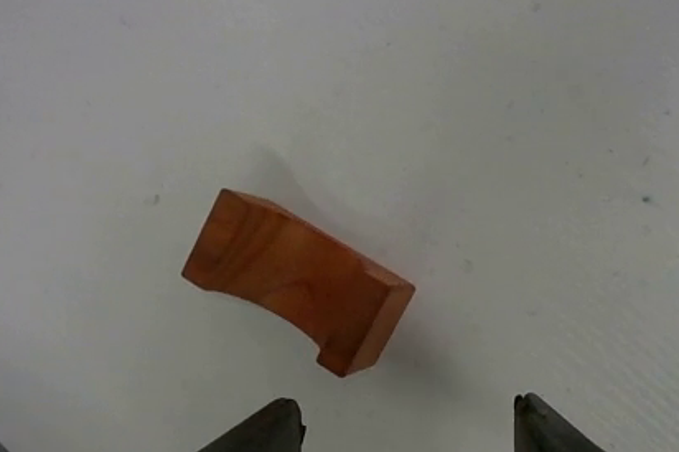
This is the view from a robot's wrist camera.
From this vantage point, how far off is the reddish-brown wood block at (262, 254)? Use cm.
about 19.5 cm
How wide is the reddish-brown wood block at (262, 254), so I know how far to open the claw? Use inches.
about 1.1 in
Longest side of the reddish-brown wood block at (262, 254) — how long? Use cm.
about 6.3 cm
